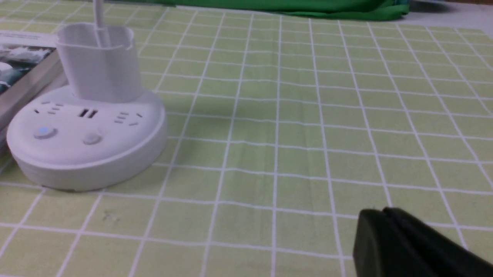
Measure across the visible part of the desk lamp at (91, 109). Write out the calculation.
Actual size ≈ 13.2 cm
Opposite edges: (22, 171), (139, 67)
Apparent size = sqrt((139 - 22)^2 + (171 - 67)^2) = 157 px
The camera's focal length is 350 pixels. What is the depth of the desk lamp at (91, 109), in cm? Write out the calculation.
Depth = focal length * actual size / apparent size = 350 * 13.2 / 157 = 29.4 cm
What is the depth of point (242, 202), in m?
0.292
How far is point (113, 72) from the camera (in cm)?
31.4
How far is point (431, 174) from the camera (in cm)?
32.9
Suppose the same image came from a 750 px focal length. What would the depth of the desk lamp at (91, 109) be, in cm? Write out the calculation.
Depth = focal length * actual size / apparent size = 750 * 13.2 / 157 = 63.1 cm
